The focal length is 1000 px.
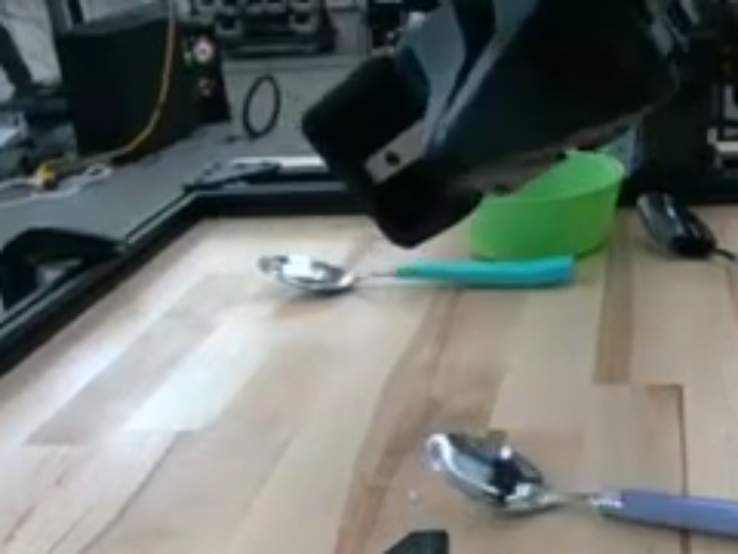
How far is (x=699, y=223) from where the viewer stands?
0.637m

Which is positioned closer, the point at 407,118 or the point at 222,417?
the point at 407,118

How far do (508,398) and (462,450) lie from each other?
7.1cm

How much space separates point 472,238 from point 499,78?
383mm

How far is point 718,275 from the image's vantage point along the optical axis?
58.1 cm

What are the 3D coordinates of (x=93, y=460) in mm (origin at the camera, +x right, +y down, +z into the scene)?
(-123, 85, 473)

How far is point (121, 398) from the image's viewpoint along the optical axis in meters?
0.534

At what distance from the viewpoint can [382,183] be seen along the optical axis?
1.186ft

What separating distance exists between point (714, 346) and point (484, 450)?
0.528ft

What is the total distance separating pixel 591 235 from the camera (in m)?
0.632

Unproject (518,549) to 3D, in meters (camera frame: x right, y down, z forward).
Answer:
(0.056, 0.101, 0.359)

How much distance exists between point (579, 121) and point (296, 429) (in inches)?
9.68

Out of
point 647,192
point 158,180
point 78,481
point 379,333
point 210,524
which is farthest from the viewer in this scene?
point 158,180

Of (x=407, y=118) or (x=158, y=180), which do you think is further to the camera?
(x=158, y=180)

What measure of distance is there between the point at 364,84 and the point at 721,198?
432 mm

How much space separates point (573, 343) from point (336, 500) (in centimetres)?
17.4

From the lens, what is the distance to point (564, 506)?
15.01 inches

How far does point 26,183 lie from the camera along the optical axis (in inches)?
177.60

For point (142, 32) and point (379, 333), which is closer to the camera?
point (379, 333)

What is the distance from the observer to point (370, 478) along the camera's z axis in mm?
423

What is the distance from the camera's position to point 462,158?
0.840 feet

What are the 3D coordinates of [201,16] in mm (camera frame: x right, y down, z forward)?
(-804, -1284, 5373)

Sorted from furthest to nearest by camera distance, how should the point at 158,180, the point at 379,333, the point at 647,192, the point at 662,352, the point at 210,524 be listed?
the point at 158,180 → the point at 647,192 → the point at 379,333 → the point at 662,352 → the point at 210,524
